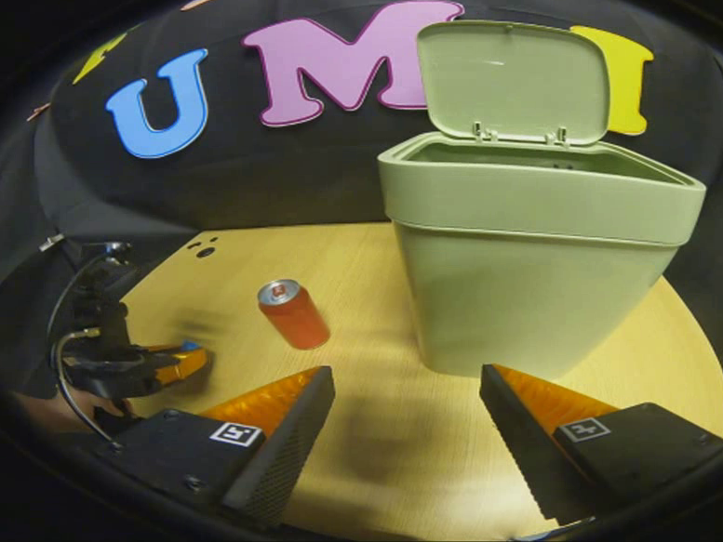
### How far is the pop can at column 293, row 313 from where the picture was taken? Roughly is fine.
32 centimetres

### Of the two, the bench at column 383, row 462 and the garbage bin at column 532, row 285, which is closest to the camera?
The garbage bin

### How far from the camera would you say the surface at column 187, row 257 is? Roughly is fine.
66 centimetres

### Depth reading at the surface at column 409, row 360? Roughly is fine.
33 centimetres

### camera to the surface at column 334, row 150 distance pls
Roughly is fine.
49 centimetres

### please estimate depth for the surface at column 284, row 130
Roughly is fine.
46 centimetres

### How far is the surface at column 461, row 213 from me, looking through this camera? Roughly is fine.
15 centimetres

